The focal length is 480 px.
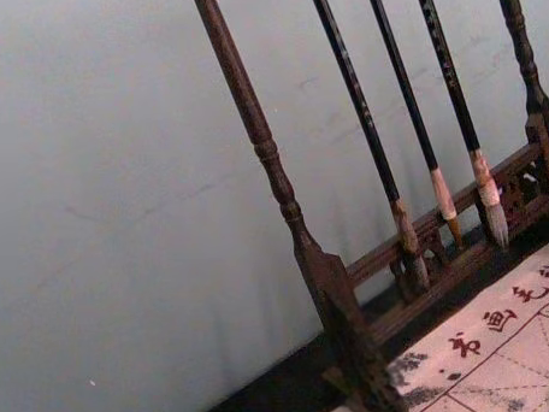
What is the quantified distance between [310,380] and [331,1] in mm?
308

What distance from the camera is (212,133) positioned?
377 millimetres

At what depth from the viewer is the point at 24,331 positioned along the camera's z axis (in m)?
0.353

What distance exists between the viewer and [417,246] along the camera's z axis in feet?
1.008

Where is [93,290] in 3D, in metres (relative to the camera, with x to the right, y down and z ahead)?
(-0.141, 0.066, 0.366)

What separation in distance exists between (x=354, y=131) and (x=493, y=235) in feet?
0.496

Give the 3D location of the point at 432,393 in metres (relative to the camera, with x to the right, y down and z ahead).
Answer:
(0.101, 0.120, 0.316)

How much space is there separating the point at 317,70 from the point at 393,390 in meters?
0.257

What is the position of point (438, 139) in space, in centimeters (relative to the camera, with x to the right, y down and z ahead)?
(16.1, -6.6, 46.9)

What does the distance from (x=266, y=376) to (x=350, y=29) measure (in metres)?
0.301

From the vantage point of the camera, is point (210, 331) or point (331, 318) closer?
point (331, 318)

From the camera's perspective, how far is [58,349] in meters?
0.366

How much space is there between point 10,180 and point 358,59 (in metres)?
0.299

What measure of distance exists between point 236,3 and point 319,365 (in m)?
0.292

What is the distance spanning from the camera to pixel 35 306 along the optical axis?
352 millimetres

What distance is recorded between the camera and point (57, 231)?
347mm

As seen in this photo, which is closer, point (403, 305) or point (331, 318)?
point (331, 318)

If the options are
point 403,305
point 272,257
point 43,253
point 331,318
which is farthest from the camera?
point 272,257

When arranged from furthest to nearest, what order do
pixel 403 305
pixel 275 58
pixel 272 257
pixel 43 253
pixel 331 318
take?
pixel 272 257
pixel 275 58
pixel 43 253
pixel 403 305
pixel 331 318

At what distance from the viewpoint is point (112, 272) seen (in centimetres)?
36.9

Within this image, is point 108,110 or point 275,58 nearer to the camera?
point 108,110

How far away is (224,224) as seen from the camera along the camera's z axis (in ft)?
1.305

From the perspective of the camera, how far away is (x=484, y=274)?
1.256ft
